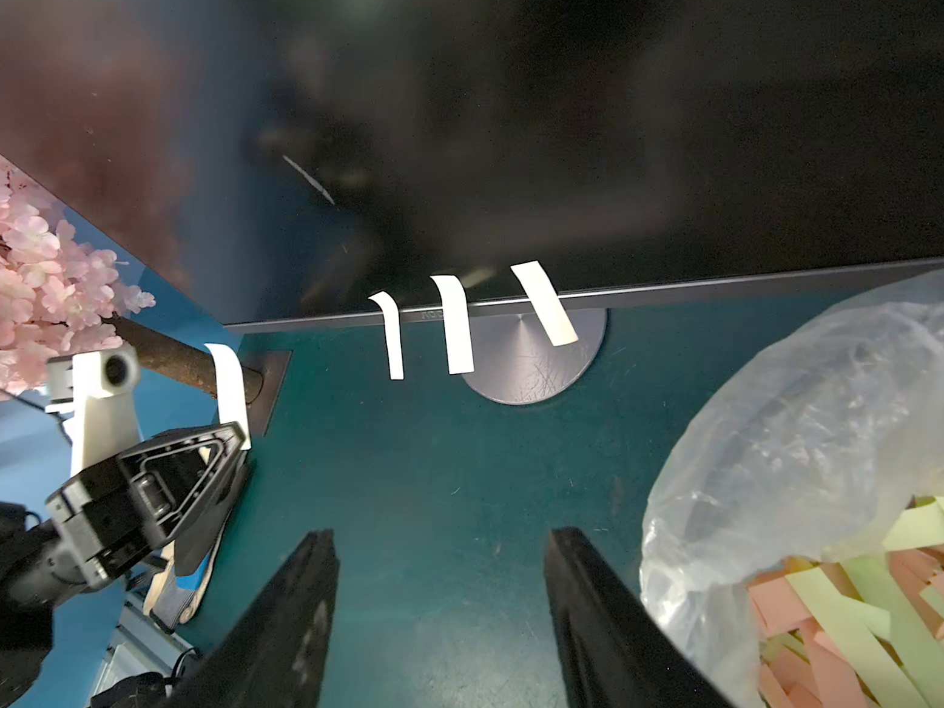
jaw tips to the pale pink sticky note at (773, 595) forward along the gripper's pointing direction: 8.3 cm
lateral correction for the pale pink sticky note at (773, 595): right
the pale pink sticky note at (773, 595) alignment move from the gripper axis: right: 19.4 cm, down: 14.4 cm
